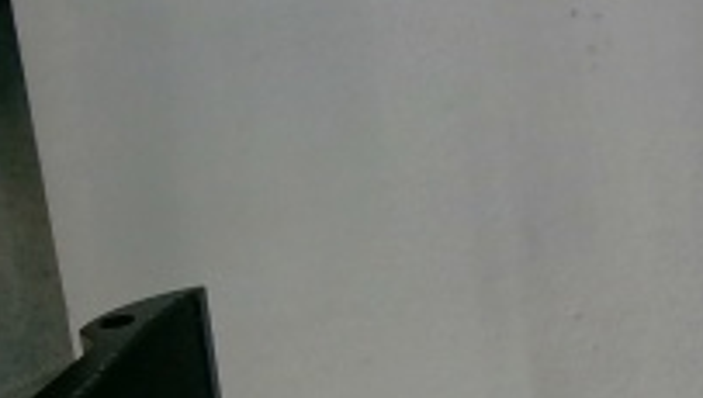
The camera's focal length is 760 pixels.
Does the surface at (91, 199) lie beyond 8 inches of the camera?
(A) No
(B) Yes
(B) Yes
What distance is the surface at (251, 199) from the camera at?
(A) 19.0 inches
(B) 10.3 inches
(C) 35.3 inches
(D) 5.5 inches
(B) 10.3 inches
Give me the depth of the surface at (150, 157).
(A) 10.6 inches
(B) 6.9 inches
(C) 4.5 inches
(A) 10.6 inches
By what amount is the surface at (25, 50) deeper than the surface at (697, 60)?
(A) 3.8 inches
(B) 1.7 inches
(C) 0.4 inches
(D) 0.8 inches
(B) 1.7 inches
From where this photo was taken, how far away is the surface at (635, 226)?
(A) 9.3 inches
(B) 4.9 inches
(C) 33.1 inches
(D) 17.5 inches
(A) 9.3 inches
